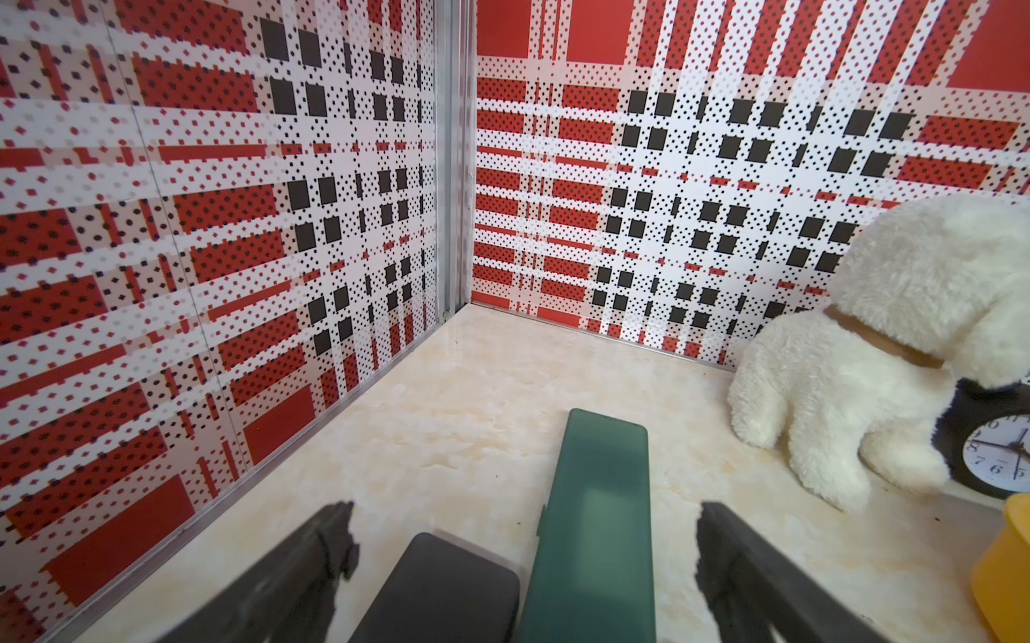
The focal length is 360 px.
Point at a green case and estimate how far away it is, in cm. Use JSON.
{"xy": [591, 581], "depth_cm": 20.6}
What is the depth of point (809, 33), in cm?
34.9
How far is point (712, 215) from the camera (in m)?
0.44
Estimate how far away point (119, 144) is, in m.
0.20
